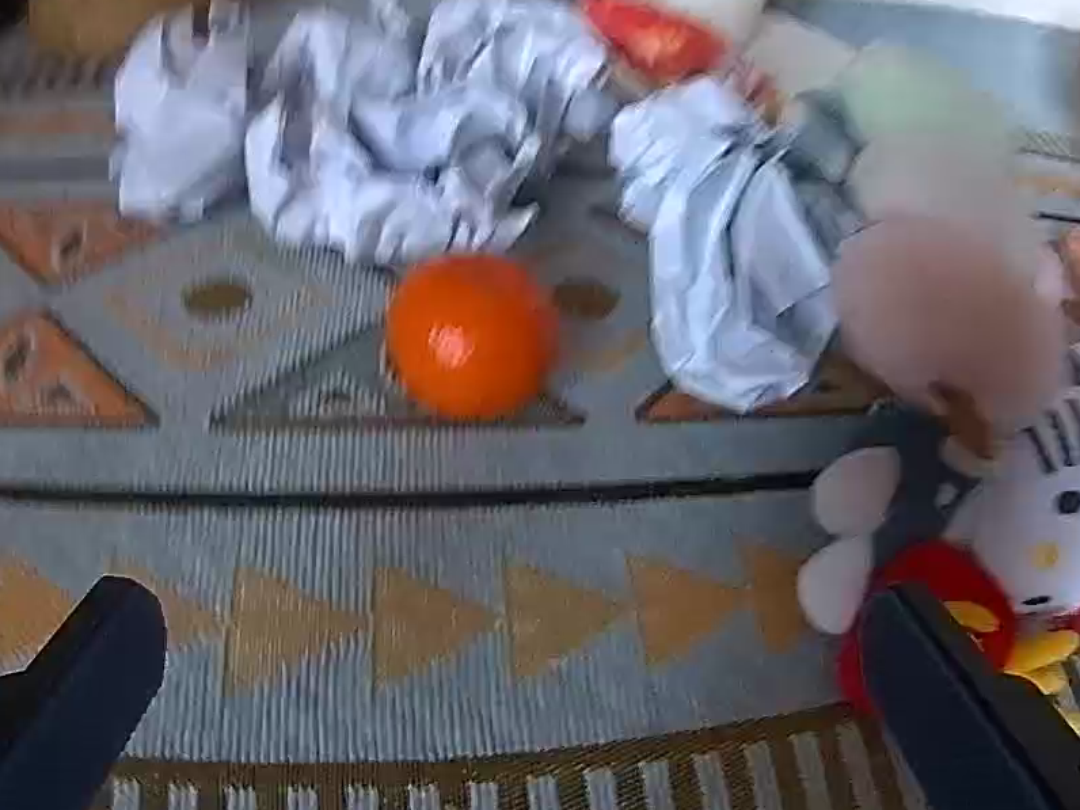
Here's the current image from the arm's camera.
**Distance of the white cat plush at <1052, 490> relative to the orange at <472, 334>? Answer in inches.**
5.1 in

**Looking at the picture, what's the actual width of the orange at <472, 334>? Answer in inches.**
It's about 1.6 in across.

